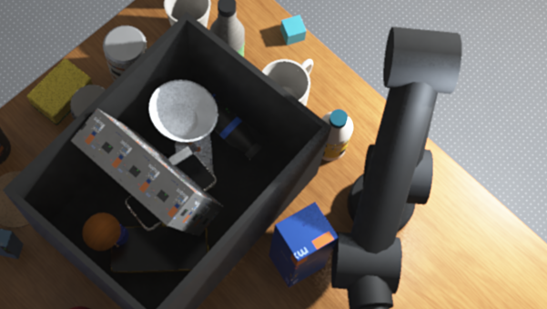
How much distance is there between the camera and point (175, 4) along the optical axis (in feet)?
5.015

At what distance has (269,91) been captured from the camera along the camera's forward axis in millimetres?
1327

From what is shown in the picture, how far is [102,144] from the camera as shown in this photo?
1.259 meters

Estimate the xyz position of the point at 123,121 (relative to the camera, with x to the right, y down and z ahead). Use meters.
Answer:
(-0.252, -0.056, 1.407)

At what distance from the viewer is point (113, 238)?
132.0 centimetres

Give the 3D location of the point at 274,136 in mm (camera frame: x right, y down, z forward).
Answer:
(2, -31, 1472)

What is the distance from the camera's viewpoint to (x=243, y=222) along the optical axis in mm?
1230

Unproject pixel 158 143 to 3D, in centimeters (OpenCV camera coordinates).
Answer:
(-20.5, -2.0, 149.8)

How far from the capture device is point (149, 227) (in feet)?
4.440

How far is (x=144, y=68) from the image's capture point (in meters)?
1.332

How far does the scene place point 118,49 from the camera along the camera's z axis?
56.69 inches

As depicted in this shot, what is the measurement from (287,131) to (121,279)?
37.4 cm

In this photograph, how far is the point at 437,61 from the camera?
1174mm
